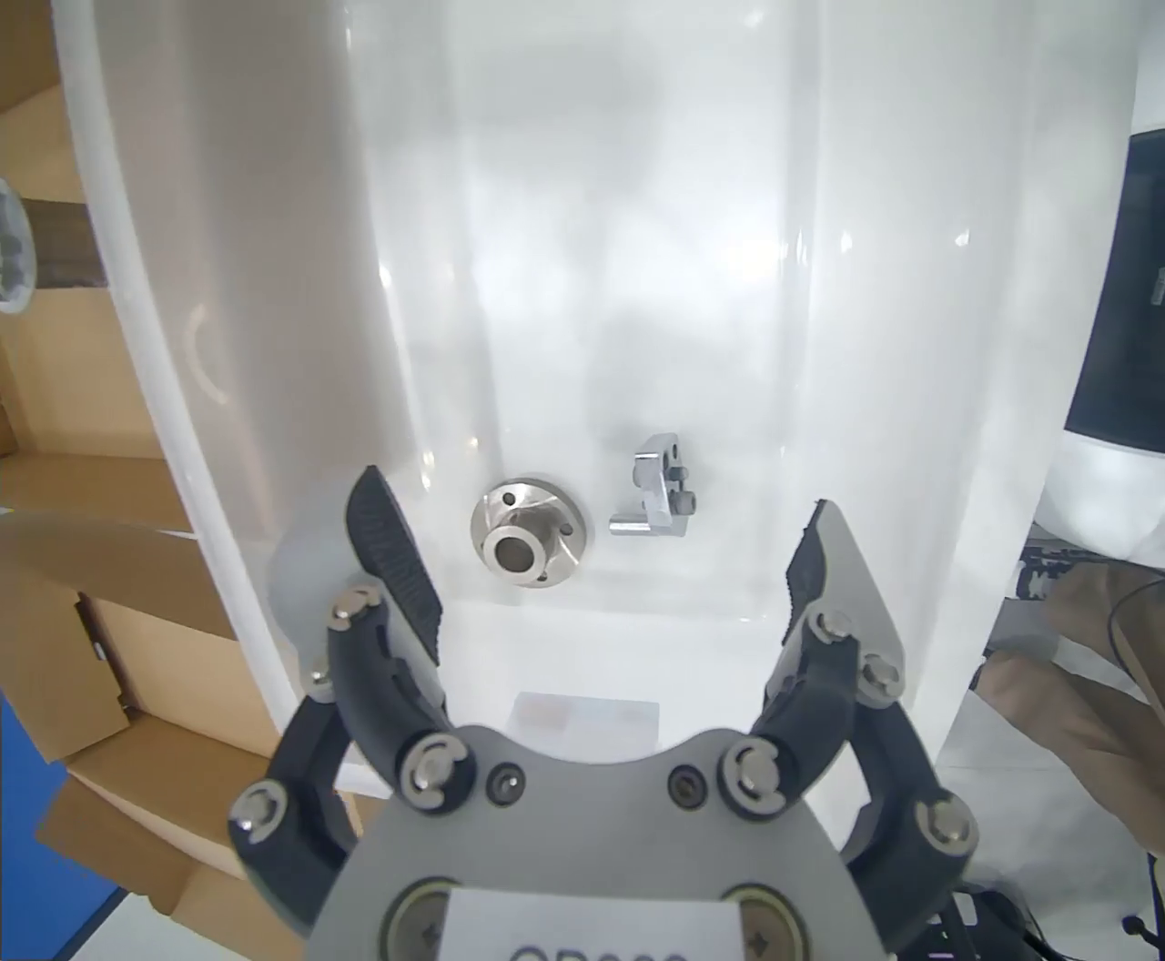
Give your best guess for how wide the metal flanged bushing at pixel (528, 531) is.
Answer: 4.9 cm
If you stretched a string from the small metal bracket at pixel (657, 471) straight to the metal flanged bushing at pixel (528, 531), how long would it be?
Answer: 6.2 cm
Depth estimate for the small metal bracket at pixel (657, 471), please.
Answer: 17.2 cm
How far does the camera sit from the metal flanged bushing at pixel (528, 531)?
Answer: 19.2 cm
